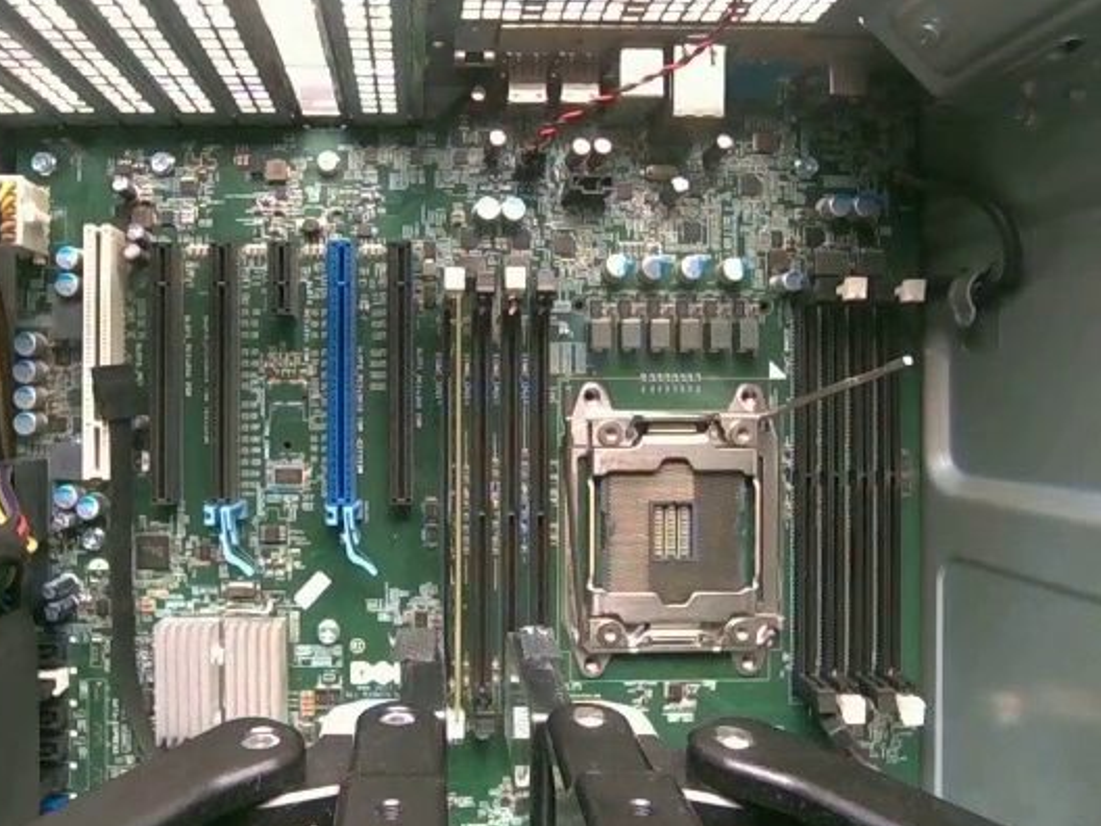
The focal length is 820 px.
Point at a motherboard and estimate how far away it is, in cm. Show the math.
Location: (466, 370)
Endpoints: (52, 521), (916, 453)
Size in the image = sqrt((916 - 52)^2 + (521 - 453)^2) = 867 px
Real size: about 30.9 cm
Depth = focal length * real size / size in the image = 820 * 30.9 / 867 = 29.2 cm
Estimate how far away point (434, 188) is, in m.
0.30
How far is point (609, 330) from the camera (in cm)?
29.0
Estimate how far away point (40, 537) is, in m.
0.28
